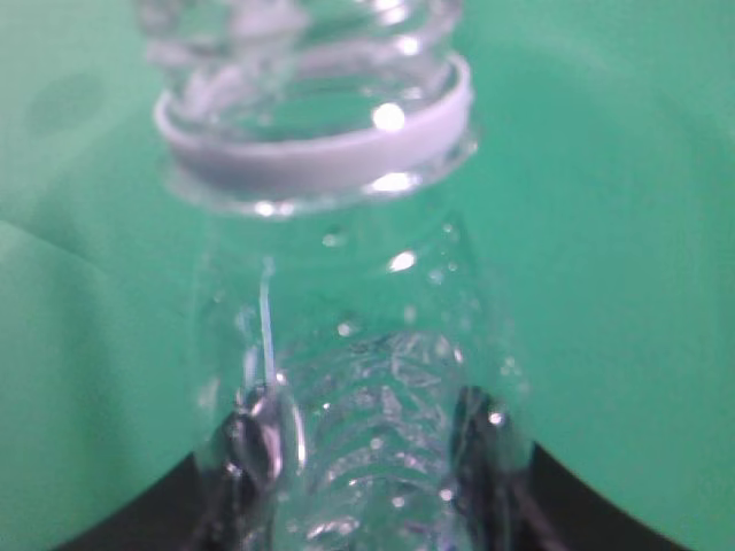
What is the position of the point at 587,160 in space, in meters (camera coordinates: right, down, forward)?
(0.108, -0.047, 0.280)

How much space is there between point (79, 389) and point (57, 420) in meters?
0.014

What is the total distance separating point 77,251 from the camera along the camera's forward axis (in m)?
0.257

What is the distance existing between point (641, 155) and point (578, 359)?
0.372 ft

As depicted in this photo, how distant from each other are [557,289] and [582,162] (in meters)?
0.072

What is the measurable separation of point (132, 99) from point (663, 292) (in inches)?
10.83

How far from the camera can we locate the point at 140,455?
21.7 centimetres

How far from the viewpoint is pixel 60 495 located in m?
0.212

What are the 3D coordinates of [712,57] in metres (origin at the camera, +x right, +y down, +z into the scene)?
(0.186, -0.107, 0.308)

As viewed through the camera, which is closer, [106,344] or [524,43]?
[106,344]

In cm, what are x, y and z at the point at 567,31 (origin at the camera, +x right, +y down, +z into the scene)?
(11.1, -12.6, 32.0)

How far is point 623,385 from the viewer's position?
231mm

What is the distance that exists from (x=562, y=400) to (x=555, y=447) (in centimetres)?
1.9

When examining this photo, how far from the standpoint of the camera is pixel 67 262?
0.255 m

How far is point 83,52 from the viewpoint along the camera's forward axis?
31.2cm

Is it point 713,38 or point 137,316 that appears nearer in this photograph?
point 137,316

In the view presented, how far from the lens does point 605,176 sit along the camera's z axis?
0.905ft

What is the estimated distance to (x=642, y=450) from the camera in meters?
0.220

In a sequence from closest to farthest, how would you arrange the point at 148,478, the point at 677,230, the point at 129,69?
the point at 148,478 < the point at 677,230 < the point at 129,69

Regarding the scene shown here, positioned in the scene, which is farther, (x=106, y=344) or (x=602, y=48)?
(x=602, y=48)

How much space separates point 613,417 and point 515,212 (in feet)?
0.324

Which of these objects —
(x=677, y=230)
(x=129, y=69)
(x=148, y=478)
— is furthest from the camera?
(x=129, y=69)

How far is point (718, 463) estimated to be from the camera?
0.217m
